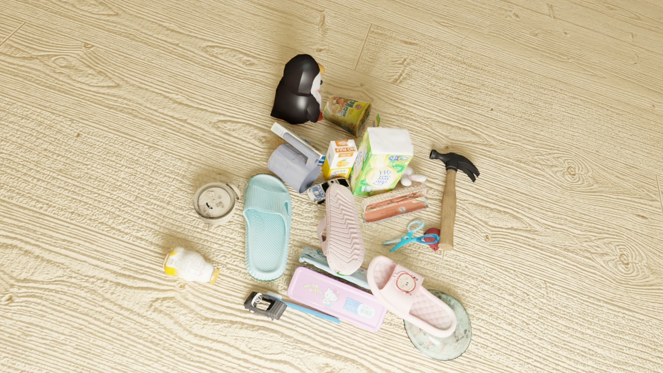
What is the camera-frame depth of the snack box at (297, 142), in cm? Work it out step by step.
Edge pixels: (273, 123), (324, 161)
Actual size parallel to the image plane ≈ 16.0 cm
Size in pixels = √((324 - 273)² + (161 - 123)²) = 64 px
Focal length ≈ 480 px
Distance from the camera = focal length × actual size / size in pixels = 480 × 16.0 / 64 = 120.0 cm
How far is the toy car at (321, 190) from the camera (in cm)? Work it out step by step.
Edge pixels: (309, 198), (346, 179)
Actual size parallel to the image plane ≈ 10.3 cm
Size in pixels = √((346 - 309)² + (198 - 179)²) = 42 px
Distance from the camera = focal length × actual size / size in pixels = 480 × 10.3 / 42 = 117.7 cm
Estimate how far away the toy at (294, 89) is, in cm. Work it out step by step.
Edge pixels: (298, 54), (298, 124)
Actual size parallel to the image plane ≈ 18.1 cm
Size in pixels = 124 - 54 = 70 px
Distance from the camera = focal length × actual size / size in pixels = 480 × 18.1 / 70 = 124.1 cm
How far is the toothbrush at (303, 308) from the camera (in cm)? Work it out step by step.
Edge pixels: (266, 293), (338, 323)
Actual size parallel to the image plane ≈ 16.3 cm
Size in pixels = √((338 - 266)² + (323 - 293)²) = 78 px
Distance from the camera = focal length × actual size / size in pixels = 480 × 16.3 / 78 = 100.3 cm
